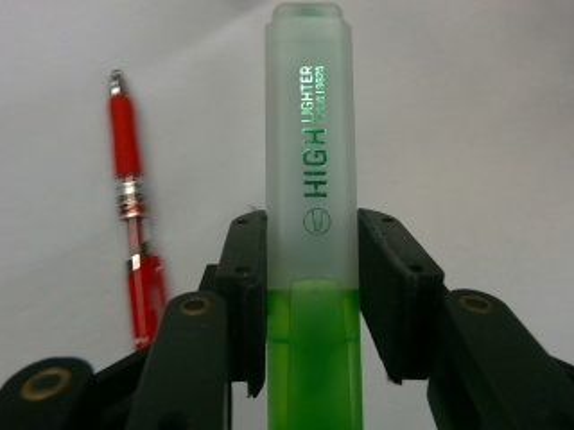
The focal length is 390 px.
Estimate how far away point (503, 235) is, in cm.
20.4
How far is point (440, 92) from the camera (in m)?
0.22
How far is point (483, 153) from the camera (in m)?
0.22
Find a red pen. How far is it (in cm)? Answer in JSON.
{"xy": [144, 264], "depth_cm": 16.0}
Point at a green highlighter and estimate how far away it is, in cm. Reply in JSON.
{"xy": [313, 269], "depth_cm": 8.5}
